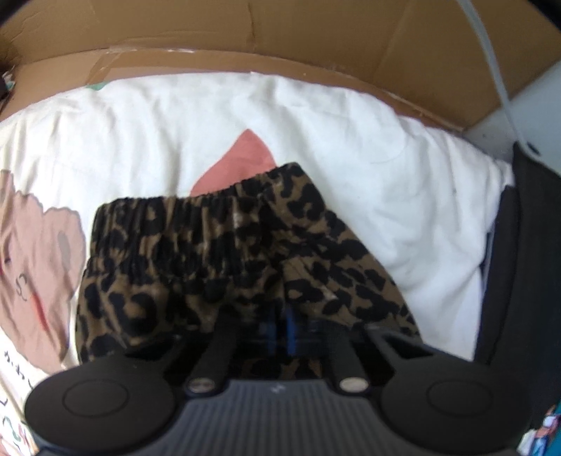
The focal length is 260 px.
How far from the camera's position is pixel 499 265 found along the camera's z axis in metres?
0.16

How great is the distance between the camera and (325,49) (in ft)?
0.61

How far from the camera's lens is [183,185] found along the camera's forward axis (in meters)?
0.18

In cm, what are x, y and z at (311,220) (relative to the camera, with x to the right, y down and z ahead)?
(2.0, -1.8, 14.9)

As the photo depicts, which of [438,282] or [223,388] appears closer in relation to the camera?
[223,388]

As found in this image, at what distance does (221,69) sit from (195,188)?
128 mm

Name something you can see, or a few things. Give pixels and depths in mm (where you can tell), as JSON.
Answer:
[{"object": "white printed sheet", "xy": [351, 140], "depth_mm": 180}, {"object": "leopard-print garment", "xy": [217, 246]}]

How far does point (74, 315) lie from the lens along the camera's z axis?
0.17m

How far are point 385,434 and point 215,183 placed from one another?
0.18 metres

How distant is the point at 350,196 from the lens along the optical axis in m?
0.18

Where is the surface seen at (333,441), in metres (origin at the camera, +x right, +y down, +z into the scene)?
(0.011, 0.038, 0.042)

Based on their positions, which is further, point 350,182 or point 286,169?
point 350,182

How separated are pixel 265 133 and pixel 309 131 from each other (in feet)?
0.11

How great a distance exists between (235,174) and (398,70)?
180 millimetres

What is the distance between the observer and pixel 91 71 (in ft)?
0.70

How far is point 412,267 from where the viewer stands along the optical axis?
0.589 ft

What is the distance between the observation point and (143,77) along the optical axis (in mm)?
190

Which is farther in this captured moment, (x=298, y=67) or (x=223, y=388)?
(x=298, y=67)
